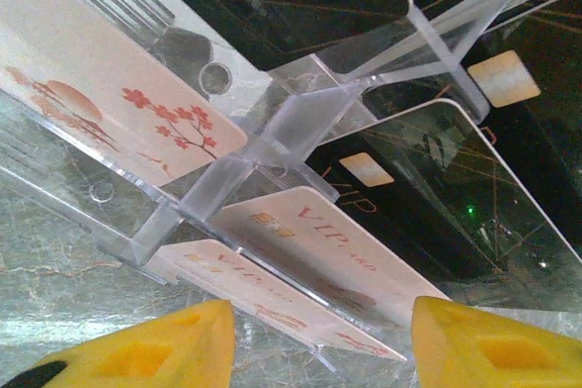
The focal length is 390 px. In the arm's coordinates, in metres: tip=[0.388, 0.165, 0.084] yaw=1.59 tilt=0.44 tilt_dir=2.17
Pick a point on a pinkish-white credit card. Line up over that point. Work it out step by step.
Pinkish-white credit card: at (207, 263)
Spot straight below the gripper: (293, 274)
Offset right in the picture ≈ -0.023 m
Offset up in the picture ≈ -0.002 m
Picture right, in the arm's axes = (cos(yaw), sin(yaw)) = (cos(1.59), sin(1.59)) = (-0.019, 1.000)
Picture up, in the arm's axes = (-sin(yaw), cos(yaw)) = (-1.000, -0.019)
Move = offset right × picture right + offset up × picture up = -0.023 × (-0.019, 1.000) + (-0.002) × (-1.000, -0.019) = (0.002, -0.023) m
Goal = tip + move = (0.388, 0.165) + (0.002, -0.023) = (0.390, 0.142) m
Length of the move = √(0.002² + (-0.023)²) = 0.023 m
Lined up before the move (within 0.02 m)? 0.023 ≥ 0.02, so no
